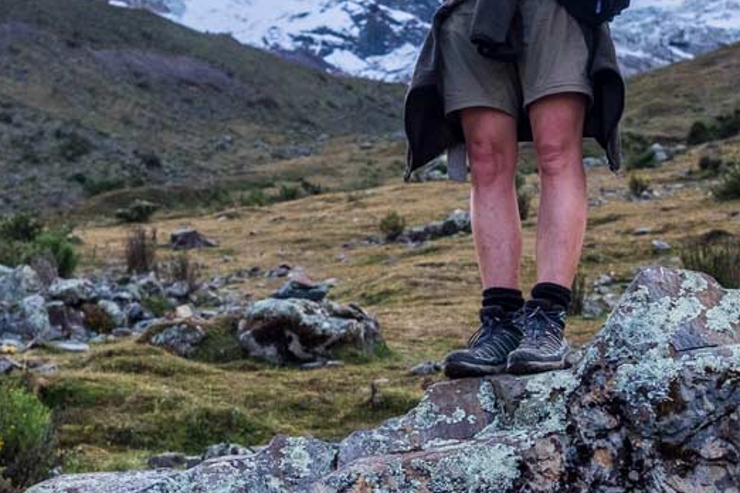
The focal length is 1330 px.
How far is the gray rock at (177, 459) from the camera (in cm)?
626.2
